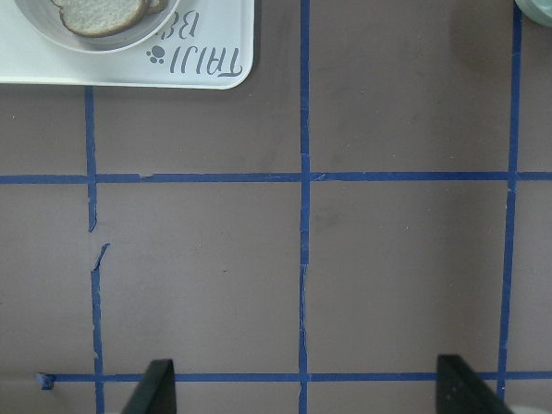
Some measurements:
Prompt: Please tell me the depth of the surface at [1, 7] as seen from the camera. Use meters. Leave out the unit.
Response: 0.474

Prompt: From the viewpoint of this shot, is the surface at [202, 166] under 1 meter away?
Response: Yes.

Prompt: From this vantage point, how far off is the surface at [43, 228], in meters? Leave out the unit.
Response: 0.492

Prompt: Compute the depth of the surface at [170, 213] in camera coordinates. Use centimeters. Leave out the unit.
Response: 49.5

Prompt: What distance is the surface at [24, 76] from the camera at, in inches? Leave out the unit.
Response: 18.9

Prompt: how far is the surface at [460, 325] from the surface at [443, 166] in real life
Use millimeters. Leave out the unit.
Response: 190

